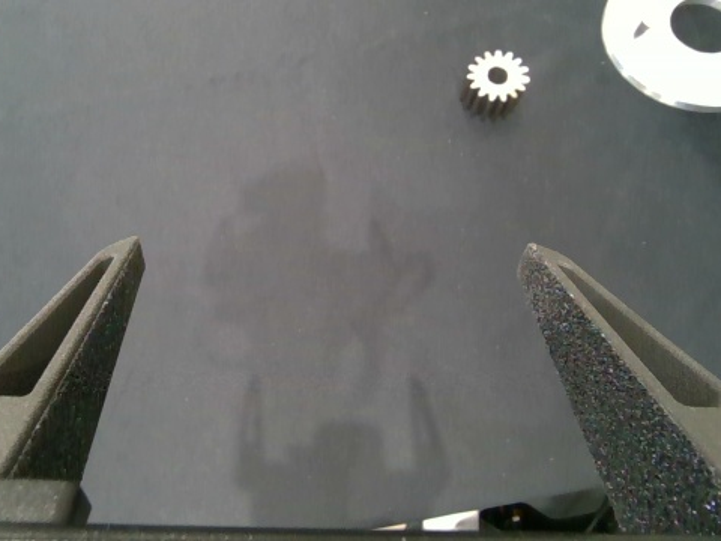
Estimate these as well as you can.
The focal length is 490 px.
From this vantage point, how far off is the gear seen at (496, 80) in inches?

The gear seen at (496, 80) sits about 14.1 in away.

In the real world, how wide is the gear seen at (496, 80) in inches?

Around 1.7 in across.

